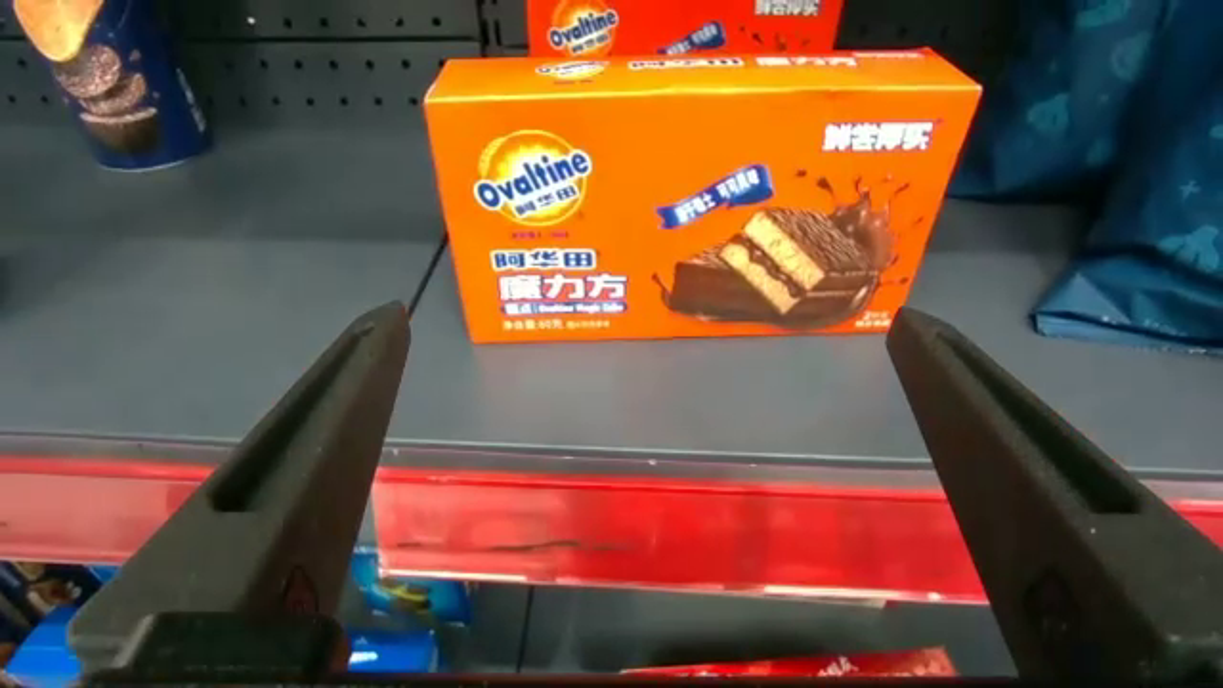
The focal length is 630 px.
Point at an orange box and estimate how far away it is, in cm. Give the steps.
Position in the image: (694, 197)
Endpoints: (441, 201), (942, 192)
Size in pixels = sqrt((942 - 441)^2 + (201 - 192)^2) = 501 px
True size: about 19.8 cm
Distance = focal length * true size / size in pixels = 630 * 19.8 / 501 = 24.9 cm
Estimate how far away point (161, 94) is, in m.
0.404
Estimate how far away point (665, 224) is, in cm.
25.5
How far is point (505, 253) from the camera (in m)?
0.263
